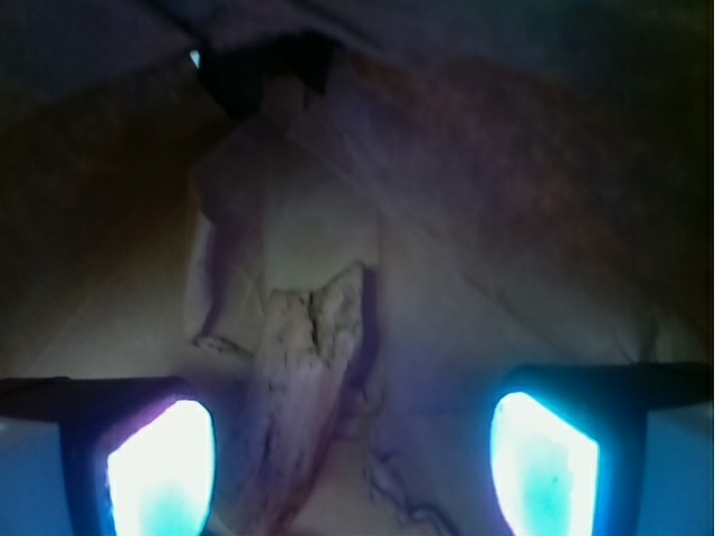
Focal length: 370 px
Question: Measure how far the spot at (637, 262) and the spot @ (469, 324) are from each other. Give it in centimetres. Just the number.
Answer: 4.2

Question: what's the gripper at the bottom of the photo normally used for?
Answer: grabbing and holding things

Question: Work out how far the spot at (637, 262) is from the camera's viewpoint. Give it in centimetres. Just the number.
Answer: 8.3

Question: How far does the camera sit from the spot @ (469, 324)? Give it in centimetres. Just the number.
Answer: 9.2

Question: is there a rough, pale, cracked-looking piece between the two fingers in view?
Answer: yes, there's a rough pale piece with a crack at its top end.

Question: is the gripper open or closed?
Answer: open, fingers wide apart

